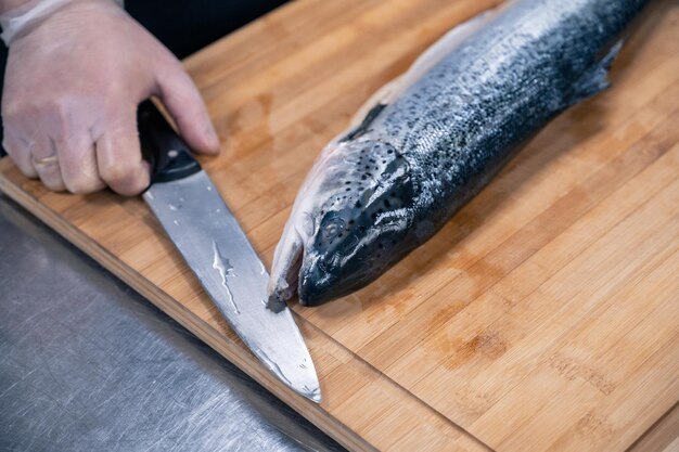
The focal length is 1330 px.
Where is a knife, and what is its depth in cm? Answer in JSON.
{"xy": [221, 253], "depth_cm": 99.9}
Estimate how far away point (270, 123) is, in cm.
113.6
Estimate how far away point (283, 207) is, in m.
1.056
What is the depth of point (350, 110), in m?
1.141
